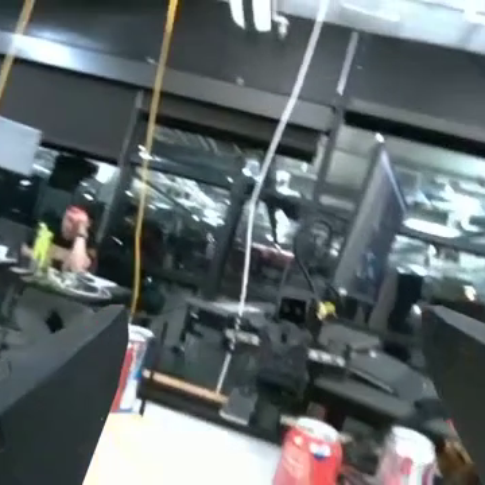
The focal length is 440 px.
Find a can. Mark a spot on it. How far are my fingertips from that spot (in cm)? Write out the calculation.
Where the fingertips would meet: at (272, 323), depth: about 11.0 cm
Can: at (310, 464), depth: about 46.8 cm
Ahead = object depth - fingertip depth = 46.8 - 11.0 = 35.8 cm
Right of the fingertips: about 7.5 cm
Down from the fingertips: about 21.5 cm
Distance = sqrt(ahead^2 + right^2 + down^2) = sqrt(35.8^2 + 7.5^2 + 21.5^2) = 42.4 cm
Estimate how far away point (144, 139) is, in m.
3.513
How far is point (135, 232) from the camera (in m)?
3.472
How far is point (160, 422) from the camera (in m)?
0.696
